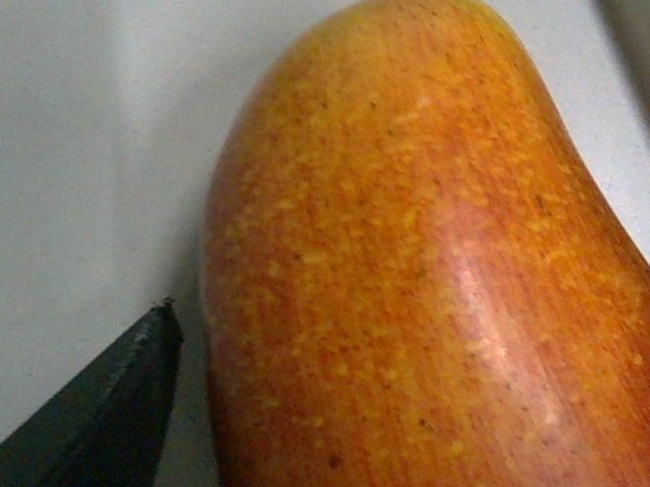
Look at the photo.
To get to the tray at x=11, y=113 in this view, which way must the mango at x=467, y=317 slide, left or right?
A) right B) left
B) left

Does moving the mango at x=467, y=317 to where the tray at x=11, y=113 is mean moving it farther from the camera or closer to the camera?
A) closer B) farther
B) farther

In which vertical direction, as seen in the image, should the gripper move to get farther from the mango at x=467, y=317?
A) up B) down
B) down

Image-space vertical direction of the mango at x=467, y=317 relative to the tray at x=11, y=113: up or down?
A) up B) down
B) down

